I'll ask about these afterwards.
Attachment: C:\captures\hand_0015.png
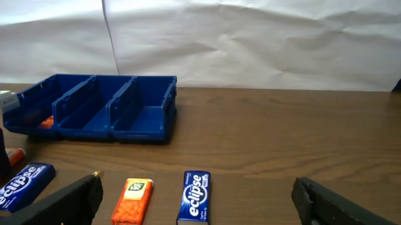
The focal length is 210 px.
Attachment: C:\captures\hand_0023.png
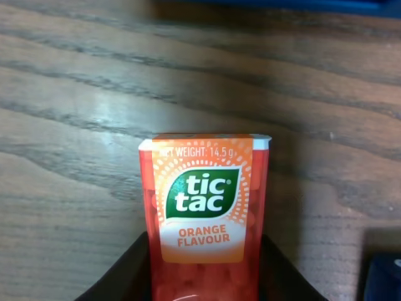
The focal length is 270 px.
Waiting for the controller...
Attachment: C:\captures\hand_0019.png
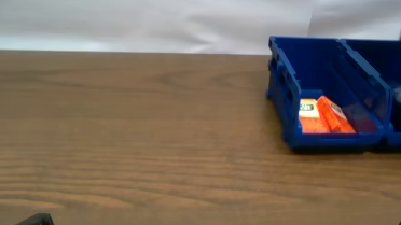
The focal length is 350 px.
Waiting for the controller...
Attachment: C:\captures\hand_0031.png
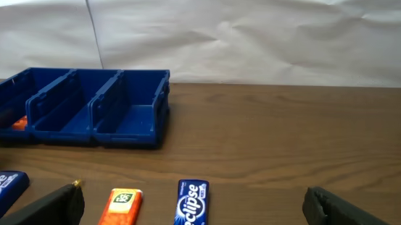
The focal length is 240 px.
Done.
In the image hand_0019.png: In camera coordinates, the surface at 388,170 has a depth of 37.1 centimetres.
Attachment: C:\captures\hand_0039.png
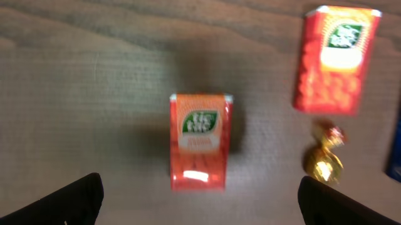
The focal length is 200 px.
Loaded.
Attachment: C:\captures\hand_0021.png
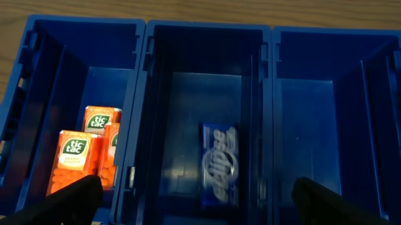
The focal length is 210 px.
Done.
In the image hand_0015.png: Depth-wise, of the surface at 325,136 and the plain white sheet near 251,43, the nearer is the surface at 325,136.
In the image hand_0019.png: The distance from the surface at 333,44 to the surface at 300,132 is 17.5 centimetres.
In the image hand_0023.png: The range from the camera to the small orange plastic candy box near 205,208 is 7.5 centimetres.
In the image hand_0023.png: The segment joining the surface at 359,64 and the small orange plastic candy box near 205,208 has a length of 7.1 centimetres.
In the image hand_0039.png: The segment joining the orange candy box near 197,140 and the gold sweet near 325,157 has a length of 9.3 centimetres.
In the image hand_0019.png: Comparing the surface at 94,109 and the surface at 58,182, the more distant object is the surface at 94,109.
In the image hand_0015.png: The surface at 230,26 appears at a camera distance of 51.8 centimetres.
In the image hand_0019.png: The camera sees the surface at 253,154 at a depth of 39.3 centimetres.
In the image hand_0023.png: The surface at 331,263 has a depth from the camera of 10.1 centimetres.
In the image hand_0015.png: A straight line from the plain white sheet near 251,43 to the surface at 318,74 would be 21.9 centimetres long.
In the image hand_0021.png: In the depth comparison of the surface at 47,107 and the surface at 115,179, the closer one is the surface at 115,179.
